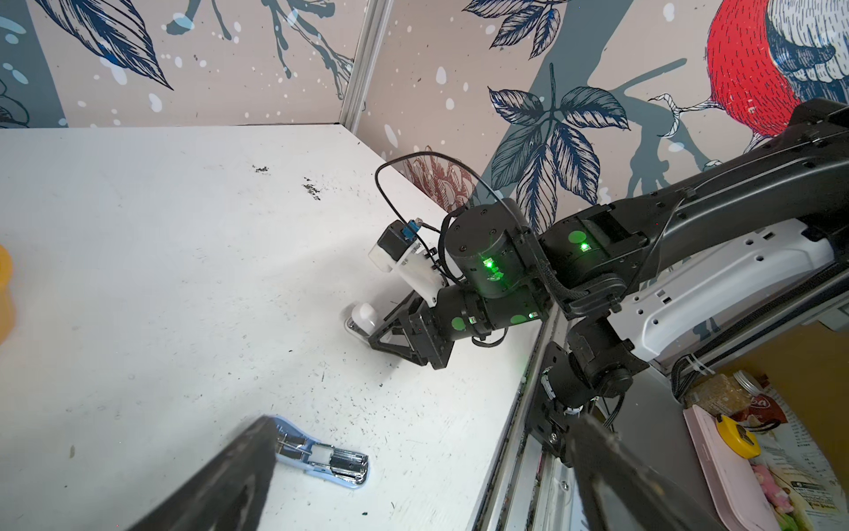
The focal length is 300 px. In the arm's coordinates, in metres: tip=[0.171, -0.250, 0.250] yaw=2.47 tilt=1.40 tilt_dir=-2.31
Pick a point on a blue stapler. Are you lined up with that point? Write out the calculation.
Blue stapler: pixel (322, 459)
Going straight down, the gripper lands: below the picture
Gap right in the picture ≈ 0.002 m
Gap up in the picture ≈ 0.070 m
Picture right, in the arm's axes = (cos(yaw), sin(yaw)) = (cos(2.47), sin(2.47)) = (-0.783, 0.622)
Picture up, in the arm's axes = (-sin(yaw), cos(yaw)) = (-0.622, -0.783)
Move = gap right × picture right + gap up × picture up = 0.002 × (-0.783, 0.622) + 0.070 × (-0.622, -0.783) = (-0.045, -0.054) m
Goal = tip + move = (0.171, -0.250) + (-0.045, -0.054) = (0.126, -0.304) m
Length of the move = √((-0.045)² + (-0.054)²) = 0.070 m
Lined up (within 0.02 m)? 0.070 ≥ 0.02, so no
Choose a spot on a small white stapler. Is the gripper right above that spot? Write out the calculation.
Small white stapler: pixel (363, 317)
Going straight down, the gripper lands: below the picture
Gap right in the picture ≈ 0.012 m
Gap up in the picture ≈ 0.226 m
Picture right, in the arm's axes = (cos(yaw), sin(yaw)) = (cos(2.47), sin(2.47)) = (-0.783, 0.622)
Picture up, in the arm's axes = (-sin(yaw), cos(yaw)) = (-0.622, -0.783)
Move = gap right × picture right + gap up × picture up = 0.012 × (-0.783, 0.622) + 0.226 × (-0.622, -0.783) = (-0.150, -0.169) m
Goal = tip + move = (0.171, -0.250) + (-0.150, -0.169) = (0.021, -0.419) m
Length of the move = √((-0.150)² + (-0.169)²) = 0.226 m
Lined up (within 0.02 m)? 0.226 ≥ 0.02, so no
